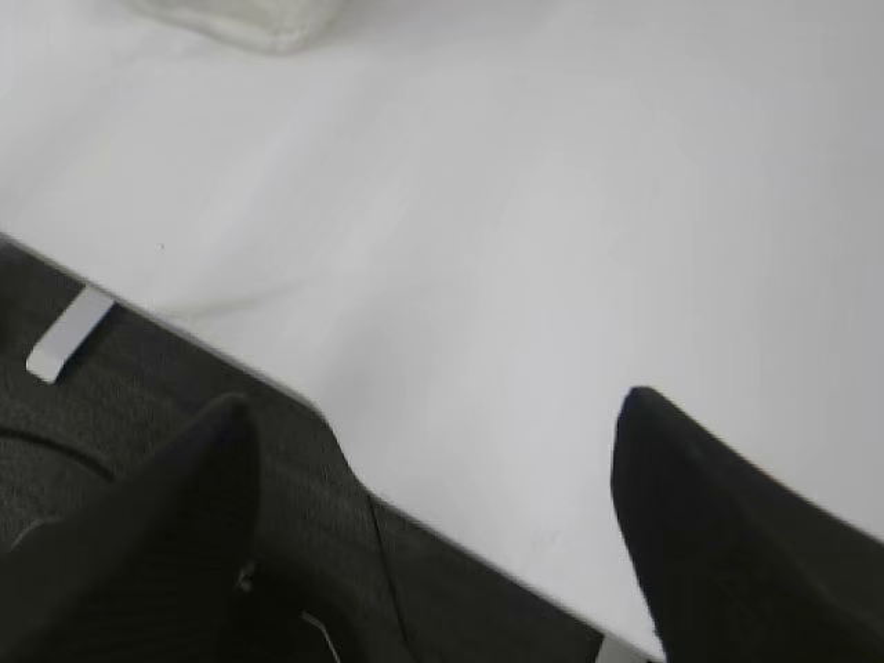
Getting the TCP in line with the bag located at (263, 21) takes 10.7 centimetres to the left and 5.8 centimetres up.
